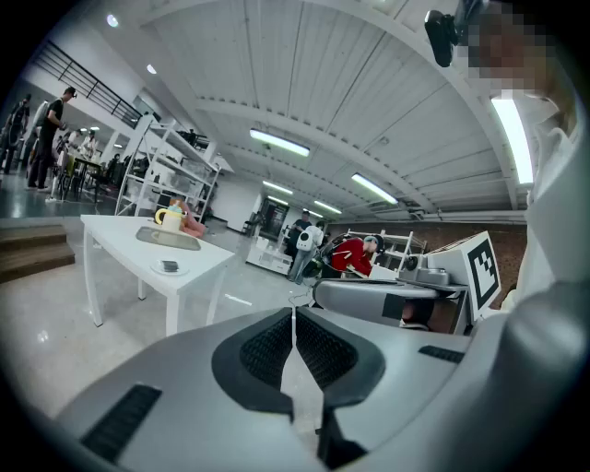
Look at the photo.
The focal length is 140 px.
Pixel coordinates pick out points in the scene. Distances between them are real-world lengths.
(1) How far do you reckon point [273, 253] is from point [283, 335]?
Solution: Point [273, 253] and point [283, 335] sit about 313.2 centimetres from each other.
(2) Estimate how far from the lens point [319, 358] is.
Solution: The distance from the camera to point [319, 358] is 7.5 centimetres.
(3) Is it point [252, 325] or point [295, 161] that's farther from the camera?
Solution: Of point [252, 325] and point [295, 161], the one with the larger depth is point [295, 161].
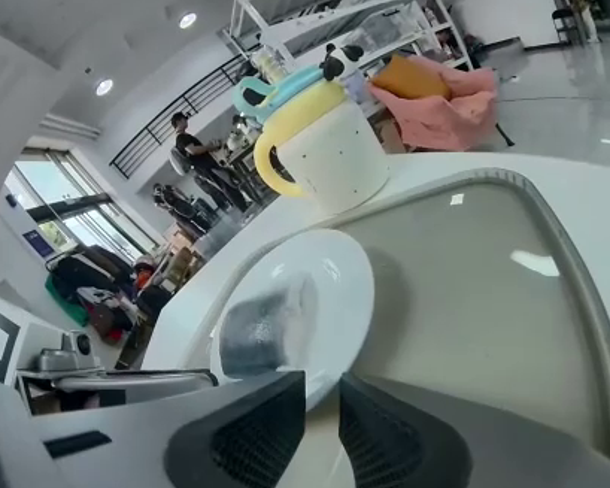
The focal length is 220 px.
(4) How far do you reckon point [261, 391] is from point [255, 400]?
Solution: Point [261, 391] and point [255, 400] sit about 0.8 centimetres from each other.
(5) Estimate how far from the lens point [321, 88] is.
Solution: The distance from the camera to point [321, 88] is 21.5 centimetres.
(6) Is it point [255, 400] or point [404, 164] that's farther from the camera?
Solution: Of point [255, 400] and point [404, 164], the one with the larger depth is point [404, 164].
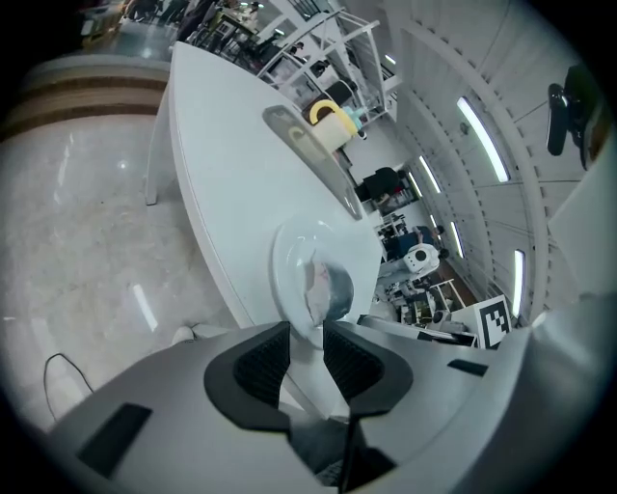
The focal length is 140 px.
(7) How far do you reckon point [250, 356] is from point [244, 311]?
Solution: Point [250, 356] and point [244, 311] sit about 4.5 centimetres from each other.
(8) Estimate how far from the lens point [348, 372] is.
Solution: The distance from the camera to point [348, 372] is 7.1 centimetres.
(9) Is it point [396, 270] or point [250, 356] that's farther from the camera?
Solution: Of point [396, 270] and point [250, 356], the one with the larger depth is point [396, 270].
